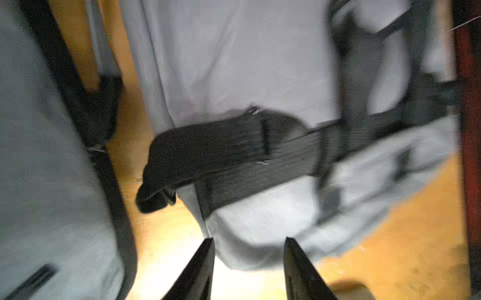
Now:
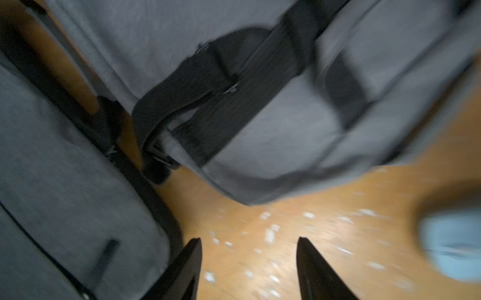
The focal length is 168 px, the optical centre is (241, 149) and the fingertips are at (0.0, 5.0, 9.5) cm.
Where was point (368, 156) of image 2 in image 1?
[322, 251]
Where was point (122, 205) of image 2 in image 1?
[85, 226]
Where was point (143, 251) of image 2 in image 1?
[85, 285]
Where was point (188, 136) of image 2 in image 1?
[206, 184]
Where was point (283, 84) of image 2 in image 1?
[298, 176]
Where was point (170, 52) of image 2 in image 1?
[225, 94]
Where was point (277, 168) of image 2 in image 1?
[264, 239]
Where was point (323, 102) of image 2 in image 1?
[316, 202]
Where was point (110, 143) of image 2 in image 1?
[102, 141]
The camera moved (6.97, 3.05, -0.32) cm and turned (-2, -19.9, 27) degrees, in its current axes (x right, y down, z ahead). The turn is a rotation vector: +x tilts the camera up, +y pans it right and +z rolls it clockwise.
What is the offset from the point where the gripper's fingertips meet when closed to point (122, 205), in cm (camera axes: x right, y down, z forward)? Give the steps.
Match in image 1: (85, 226)
Lens distortion: small
Corrected for the turn = (85, 226) rotated by (2, 19.9, -27) degrees = (207, 245)
Disparity in x = 207 - 122 = 85 px
Pixels from centre = 207 - 241 = -34 px
Depth = (focal length · move right - pixels from centre · move ahead) / disparity = (168 · 6.97 - (-34) · (-0.32)) / 85 = (1170.96 - 10.88) / 85 = 1160.08 / 85 = 13.6 cm
Right of the camera ≈ -9.6 cm
Down from the camera ≈ 4.3 cm
Offset = (right, down, depth) - fingertips = (-9.6, 4.3, 13.6) - (0.0, 5.0, 9.5) = (-9.6, -0.7, 4.1) cm
If I closed now, would that point be between the fingertips? no
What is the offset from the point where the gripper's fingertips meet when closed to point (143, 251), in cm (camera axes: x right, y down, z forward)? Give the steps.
Match in image 1: (85, 285)
Lens distortion: small
Corrected for the turn = (85, 285) rotated by (2, 19.9, -27) degrees = (229, 290)
Disparity in x = 229 - 143 = 86 px
Pixels from centre = 229 - 241 = -12 px
Depth = (focal length · move right - pixels from centre · move ahead) / disparity = (168 · 6.97 - (-12) · (-0.32)) / 86 = (1170.96 - 3.84) / 86 = 1167.12 / 86 = 13.6 cm
Right of the camera ≈ -7.9 cm
Down from the camera ≈ 7.8 cm
Offset = (right, down, depth) - fingertips = (-7.9, 7.8, 13.6) - (0.0, 5.0, 9.5) = (-7.9, 2.8, 4.1) cm
If I closed now, would that point be between the fingertips? no
